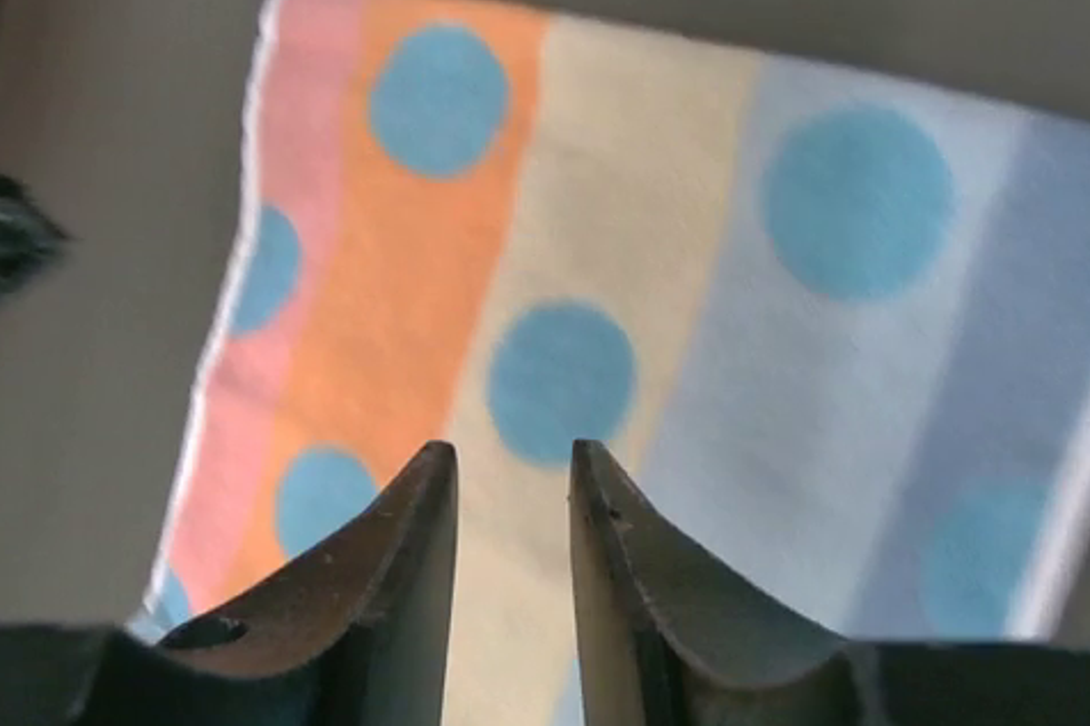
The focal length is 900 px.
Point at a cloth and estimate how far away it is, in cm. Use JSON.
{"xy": [859, 308], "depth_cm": 22.1}
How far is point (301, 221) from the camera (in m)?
0.30
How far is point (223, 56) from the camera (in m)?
0.32
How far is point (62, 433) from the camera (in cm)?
35.5
